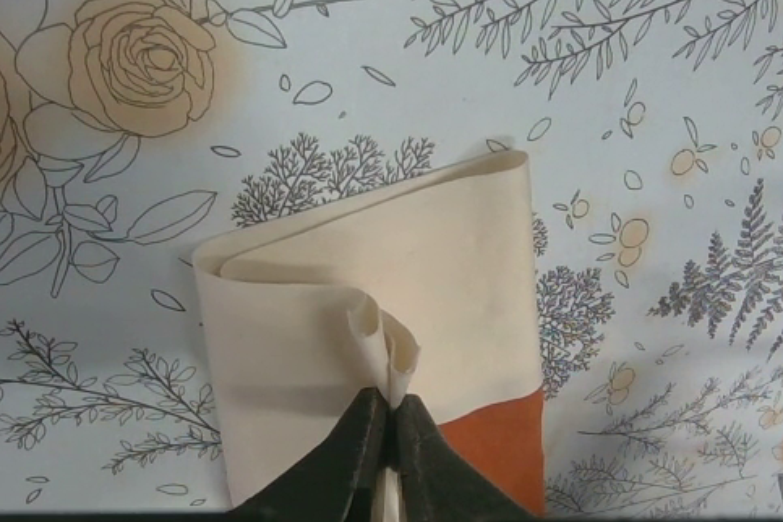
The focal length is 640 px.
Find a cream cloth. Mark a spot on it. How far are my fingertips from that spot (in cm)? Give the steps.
Where the fingertips would meet: pixel (390, 407), depth ≈ 14.9 cm
Cream cloth: pixel (393, 284), depth ≈ 16.3 cm
Ahead = object depth - fingertip depth = 16.3 - 14.9 = 1.4 cm
Right of the fingertips ≈ 0.1 cm
Down from the fingertips ≈ -3.0 cm
Total distance = sqrt(ahead^2 + right^2 + down^2) = sqrt(1.4^2 + 0.1^2 + (-3.0)^2) = 3.3 cm
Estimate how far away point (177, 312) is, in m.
0.149
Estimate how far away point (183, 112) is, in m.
0.127
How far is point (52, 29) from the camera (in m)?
0.111
